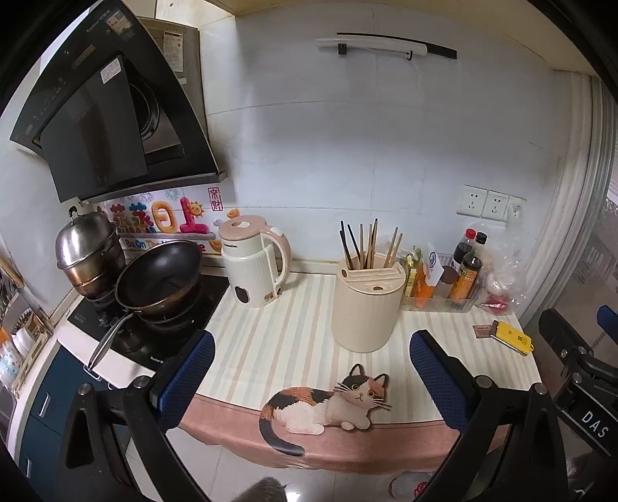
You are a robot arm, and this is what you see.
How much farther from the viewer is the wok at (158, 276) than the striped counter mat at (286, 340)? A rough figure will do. 10 cm
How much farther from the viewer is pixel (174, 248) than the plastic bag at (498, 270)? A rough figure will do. 18 cm
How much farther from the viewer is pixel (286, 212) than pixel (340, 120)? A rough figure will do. 19 cm
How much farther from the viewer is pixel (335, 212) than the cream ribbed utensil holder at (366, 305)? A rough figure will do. 22 cm
